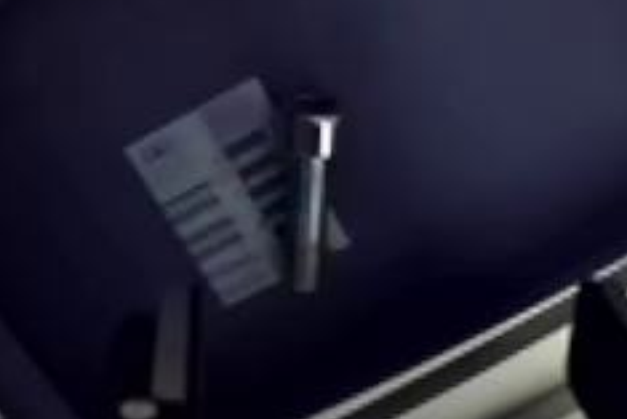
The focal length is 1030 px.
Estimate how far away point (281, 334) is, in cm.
26.5
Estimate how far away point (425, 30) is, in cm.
23.2
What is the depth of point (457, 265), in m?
0.258
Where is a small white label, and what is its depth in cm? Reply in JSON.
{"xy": [209, 161], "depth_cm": 24.4}
